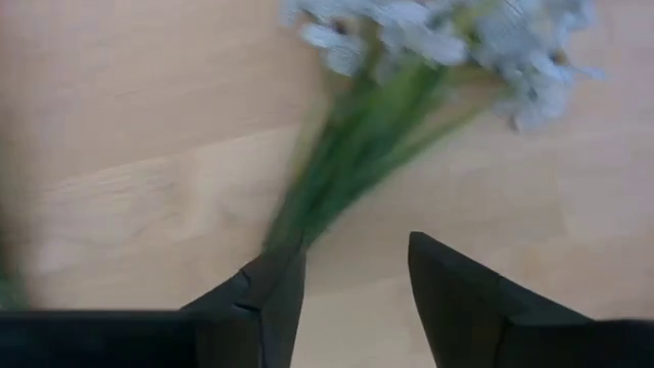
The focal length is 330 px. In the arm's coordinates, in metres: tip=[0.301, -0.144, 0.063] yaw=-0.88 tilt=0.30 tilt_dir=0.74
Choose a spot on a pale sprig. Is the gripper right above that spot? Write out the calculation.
Pale sprig: at (450, 32)
Where the gripper would land: (349, 208)
Offset right in the image ≈ 0.048 m
Offset up in the image ≈ 0.091 m
Image right, in the arm's axes = (cos(yaw), sin(yaw)) = (cos(-0.88), sin(-0.88)) = (0.637, -0.771)
Image up, in the arm's axes = (-sin(yaw), cos(yaw)) = (0.771, 0.637)
Move = offset right × image right + offset up × image up = 0.048 × (0.637, -0.771) + 0.091 × (0.771, 0.637) = (0.101, 0.021) m
Target = tip + move = (0.301, -0.144) + (0.101, 0.021) = (0.402, -0.123) m
Distance to move = √(0.101² + 0.021²) = 0.103 m
Lined up (within 0.02 m)? 0.103 ≥ 0.02, so no
